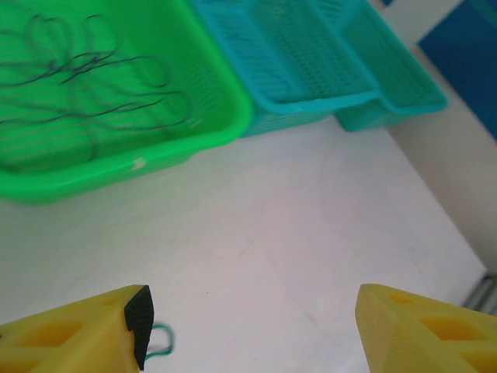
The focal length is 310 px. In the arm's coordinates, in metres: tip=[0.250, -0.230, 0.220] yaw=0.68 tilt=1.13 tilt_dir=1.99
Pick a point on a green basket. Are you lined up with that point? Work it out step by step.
Green basket: at (118, 88)
Spot straight below the gripper: (129, 361)
Error right in the image ≈ -0.077 m
Error up in the image ≈ 0.281 m
Image right, in the arm's axes = (cos(yaw), sin(yaw)) = (cos(0.68), sin(0.68)) = (0.778, 0.629)
Image up, in the arm's axes = (-sin(yaw), cos(yaw)) = (-0.629, 0.778)
Move = error right × image right + error up × image up = -0.077 × (0.778, 0.629) + 0.281 × (-0.629, 0.778) = (-0.237, 0.170) m
Goal = tip + move = (0.250, -0.230) + (-0.237, 0.170) = (0.013, -0.060) m
Distance to move = √((-0.237)² + 0.170²) = 0.292 m
Lined up (within 0.02 m)? 0.292 ≥ 0.02, so no
